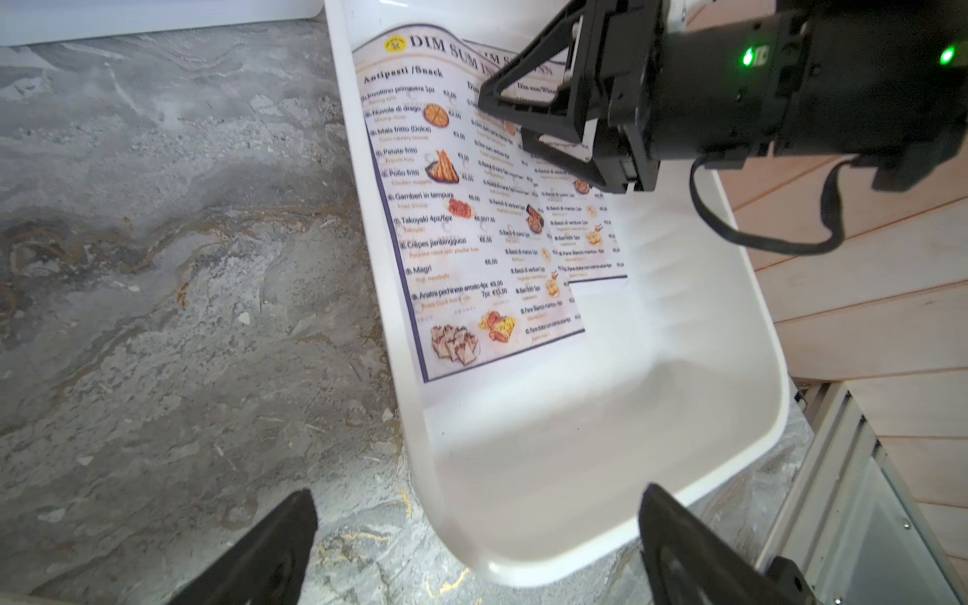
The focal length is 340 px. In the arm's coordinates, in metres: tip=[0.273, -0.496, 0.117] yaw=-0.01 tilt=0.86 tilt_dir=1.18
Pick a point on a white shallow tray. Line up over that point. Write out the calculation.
White shallow tray: pixel (539, 442)
Going straight down, the gripper lands at: (404, 465)
Gap right in the image ≈ 0.081 m
Gap up in the image ≈ 0.010 m
Image right, in the arm's axes = (cos(yaw), sin(yaw)) = (cos(-0.01), sin(-0.01)) = (1.000, -0.010)
Image up, in the arm's axes = (-sin(yaw), cos(yaw)) = (0.010, 1.000)
Move = gap right × image right + gap up × image up = 0.081 × (1.000, -0.010) + 0.010 × (0.010, 1.000) = (0.081, 0.009) m
New position = tip + move = (0.273, -0.496) + (0.081, 0.009) = (0.354, -0.487) m
Distance to move = √(0.081² + 0.009²) = 0.081 m
Lined up already (within 0.02 m)? 0.081 ≥ 0.02, so no
